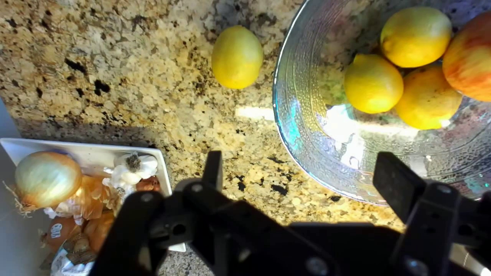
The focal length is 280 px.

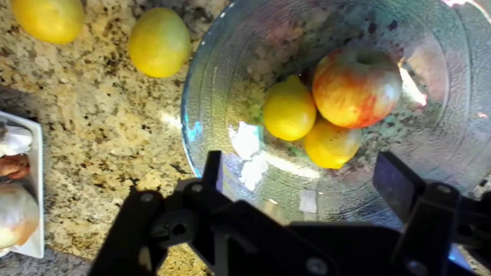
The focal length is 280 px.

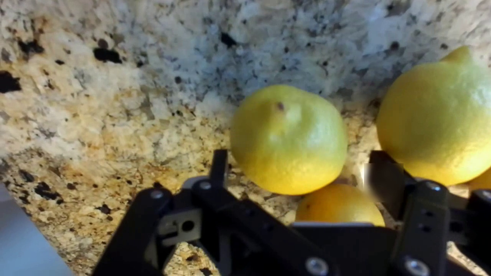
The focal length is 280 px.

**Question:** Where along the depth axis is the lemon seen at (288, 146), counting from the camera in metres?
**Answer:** 0.134

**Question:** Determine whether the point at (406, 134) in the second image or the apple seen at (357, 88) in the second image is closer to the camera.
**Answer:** apple seen at (357, 88) in the second image

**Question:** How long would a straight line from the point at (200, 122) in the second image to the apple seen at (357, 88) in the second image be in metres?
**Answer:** 0.148

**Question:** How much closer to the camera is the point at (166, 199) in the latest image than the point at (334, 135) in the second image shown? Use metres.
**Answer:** 0.188

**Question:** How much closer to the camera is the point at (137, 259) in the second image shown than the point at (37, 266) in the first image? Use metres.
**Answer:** 0.499

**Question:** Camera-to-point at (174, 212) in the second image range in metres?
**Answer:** 0.111

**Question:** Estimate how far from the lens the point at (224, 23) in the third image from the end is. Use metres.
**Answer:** 0.331

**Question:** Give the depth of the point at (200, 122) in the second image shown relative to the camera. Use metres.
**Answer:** 0.276

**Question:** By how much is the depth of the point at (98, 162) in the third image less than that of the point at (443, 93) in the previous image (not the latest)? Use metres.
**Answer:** 0.071

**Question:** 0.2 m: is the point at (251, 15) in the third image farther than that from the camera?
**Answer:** no

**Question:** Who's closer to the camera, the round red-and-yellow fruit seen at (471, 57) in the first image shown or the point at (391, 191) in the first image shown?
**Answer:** point at (391, 191) in the first image shown

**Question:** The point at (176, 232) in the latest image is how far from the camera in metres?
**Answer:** 0.115

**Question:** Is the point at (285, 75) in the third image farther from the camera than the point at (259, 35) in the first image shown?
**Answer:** no

